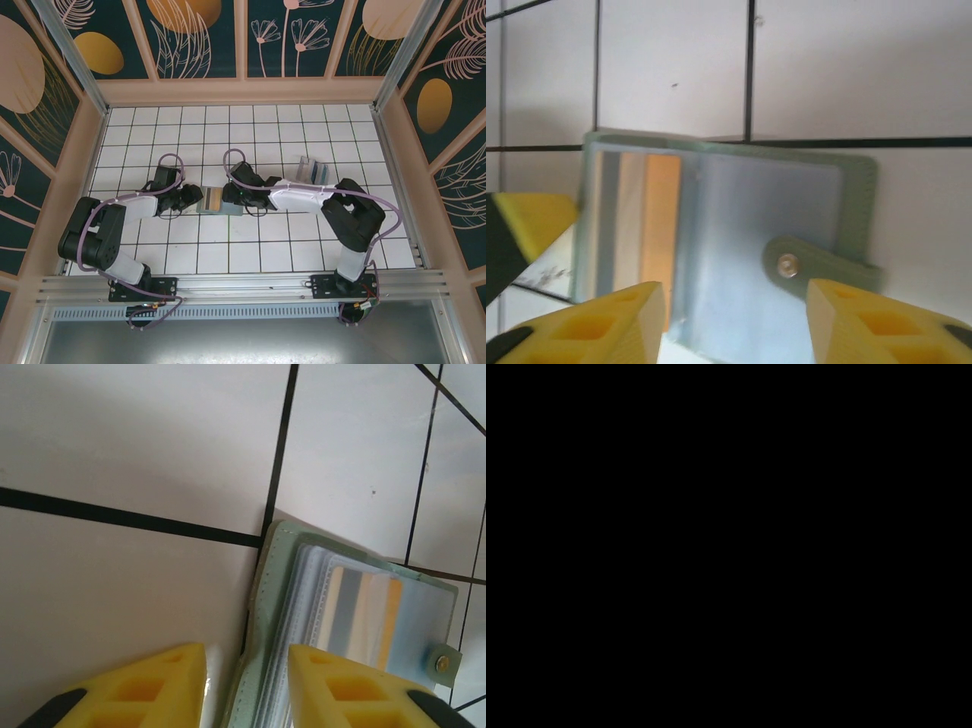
### how much distance between gripper fingers and the card holder at (714,220)
~57 mm

